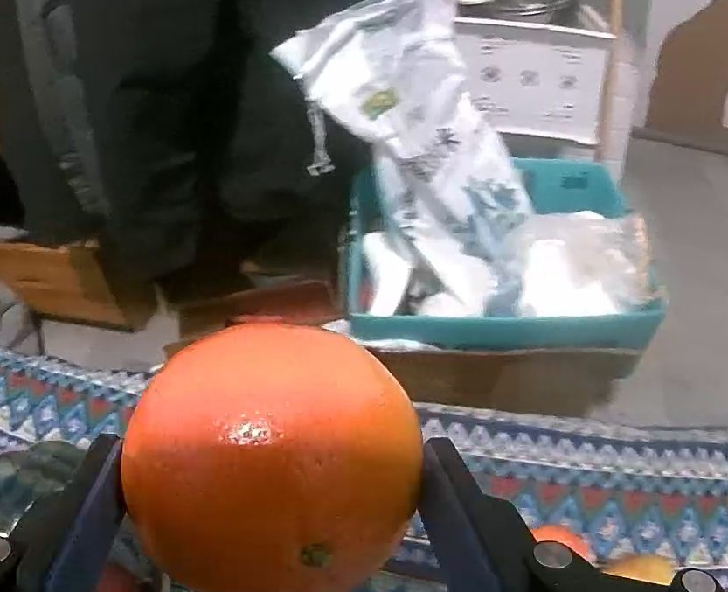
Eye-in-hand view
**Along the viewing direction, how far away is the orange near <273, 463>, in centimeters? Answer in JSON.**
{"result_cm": 8.9}

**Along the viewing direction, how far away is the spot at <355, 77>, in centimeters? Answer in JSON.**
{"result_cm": 48.9}

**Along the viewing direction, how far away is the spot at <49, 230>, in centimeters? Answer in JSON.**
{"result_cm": 65.9}

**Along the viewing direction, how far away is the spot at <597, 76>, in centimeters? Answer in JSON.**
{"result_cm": 63.1}

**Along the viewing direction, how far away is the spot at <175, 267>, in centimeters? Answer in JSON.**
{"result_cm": 65.0}

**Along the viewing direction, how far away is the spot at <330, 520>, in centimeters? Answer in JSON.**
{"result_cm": 9.0}

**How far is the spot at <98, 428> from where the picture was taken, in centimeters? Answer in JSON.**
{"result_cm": 42.7}

